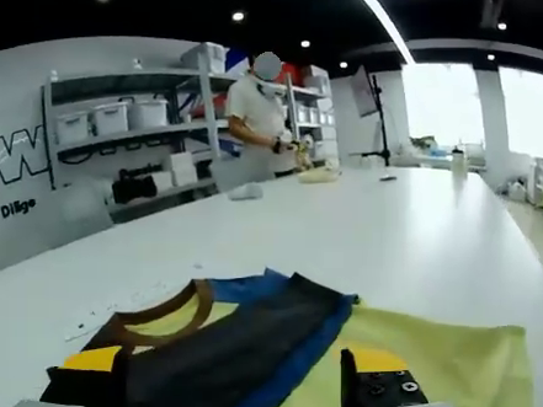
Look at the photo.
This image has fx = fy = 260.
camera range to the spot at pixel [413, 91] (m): 4.718
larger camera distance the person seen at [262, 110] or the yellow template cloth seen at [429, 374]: person
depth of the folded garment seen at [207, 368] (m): 0.195
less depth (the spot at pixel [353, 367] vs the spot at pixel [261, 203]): spot at pixel [353, 367]
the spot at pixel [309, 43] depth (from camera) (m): 3.890
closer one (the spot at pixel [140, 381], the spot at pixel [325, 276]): spot at pixel [140, 381]
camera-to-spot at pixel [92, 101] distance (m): 1.982
